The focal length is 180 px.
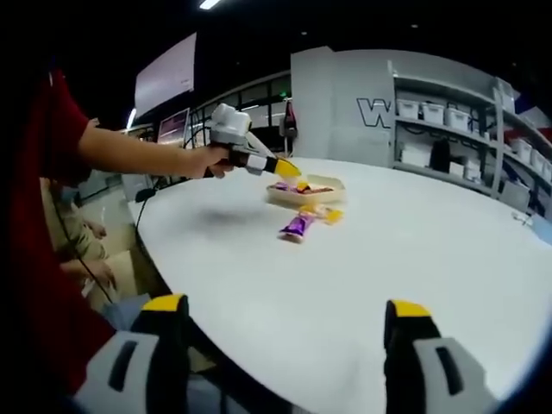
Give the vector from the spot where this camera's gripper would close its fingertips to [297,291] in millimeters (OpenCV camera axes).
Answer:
(4, 27, 55)

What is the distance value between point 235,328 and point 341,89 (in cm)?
295.6

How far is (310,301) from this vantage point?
0.17 metres

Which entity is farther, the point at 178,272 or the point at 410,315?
the point at 178,272

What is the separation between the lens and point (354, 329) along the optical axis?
0.13 m

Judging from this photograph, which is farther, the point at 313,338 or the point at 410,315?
the point at 313,338

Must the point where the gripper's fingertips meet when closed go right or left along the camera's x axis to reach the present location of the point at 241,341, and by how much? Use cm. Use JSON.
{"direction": "left", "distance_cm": 4.7}

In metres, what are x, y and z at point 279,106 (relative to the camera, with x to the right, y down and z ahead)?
(-0.090, -2.240, 3.247)

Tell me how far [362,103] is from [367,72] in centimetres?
53.4

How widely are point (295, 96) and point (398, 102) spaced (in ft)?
5.34

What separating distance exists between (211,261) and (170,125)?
3.039ft

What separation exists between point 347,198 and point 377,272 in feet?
0.93

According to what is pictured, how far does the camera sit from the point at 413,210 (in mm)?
375

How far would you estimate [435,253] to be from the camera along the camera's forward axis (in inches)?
8.43

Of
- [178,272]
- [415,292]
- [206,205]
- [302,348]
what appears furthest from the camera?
[206,205]

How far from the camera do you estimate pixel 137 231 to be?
31.8 cm

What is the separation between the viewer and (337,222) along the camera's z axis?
1.088ft

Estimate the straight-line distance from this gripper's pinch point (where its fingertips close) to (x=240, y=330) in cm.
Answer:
7.1

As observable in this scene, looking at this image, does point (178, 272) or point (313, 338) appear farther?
point (178, 272)

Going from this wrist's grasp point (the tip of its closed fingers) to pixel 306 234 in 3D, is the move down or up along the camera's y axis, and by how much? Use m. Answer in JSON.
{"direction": "up", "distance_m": 0.024}

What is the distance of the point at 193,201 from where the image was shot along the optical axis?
47.0 centimetres

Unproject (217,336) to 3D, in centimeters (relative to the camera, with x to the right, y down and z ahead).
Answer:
(-5.9, 10.9, 12.9)

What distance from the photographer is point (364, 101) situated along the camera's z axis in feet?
6.79

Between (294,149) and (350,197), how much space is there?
102.07 inches

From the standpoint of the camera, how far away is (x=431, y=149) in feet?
5.25

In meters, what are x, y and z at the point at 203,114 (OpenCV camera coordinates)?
(-2.289, -2.886, 4.219)

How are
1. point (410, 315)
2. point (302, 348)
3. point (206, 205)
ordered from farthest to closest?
point (206, 205) → point (302, 348) → point (410, 315)
